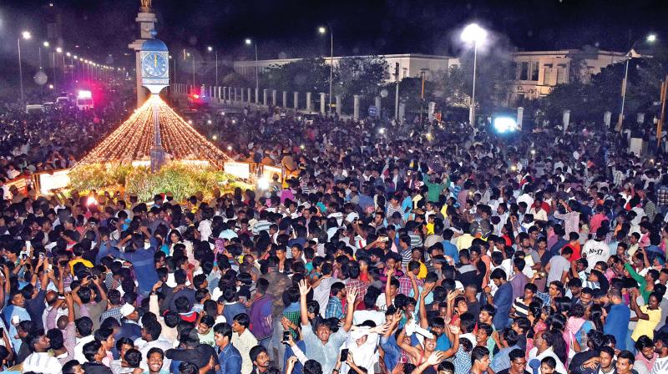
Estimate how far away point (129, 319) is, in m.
6.512
